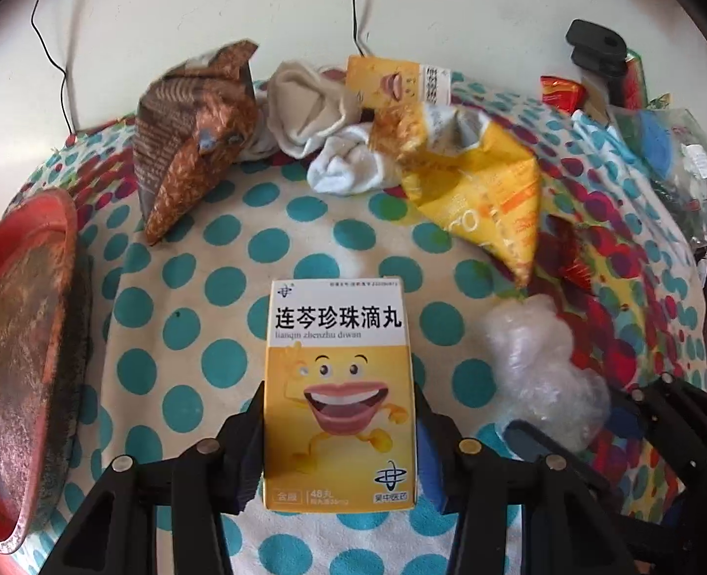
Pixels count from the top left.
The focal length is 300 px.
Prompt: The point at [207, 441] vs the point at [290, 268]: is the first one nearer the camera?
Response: yes

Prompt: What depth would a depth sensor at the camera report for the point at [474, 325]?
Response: The depth is 6 inches.

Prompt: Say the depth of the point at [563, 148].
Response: Around 10 inches.

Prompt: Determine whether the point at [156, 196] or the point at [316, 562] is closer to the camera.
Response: The point at [316, 562], by the look of it.

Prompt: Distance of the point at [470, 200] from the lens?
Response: Depth: 6 inches.

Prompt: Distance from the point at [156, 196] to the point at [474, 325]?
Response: 8 inches

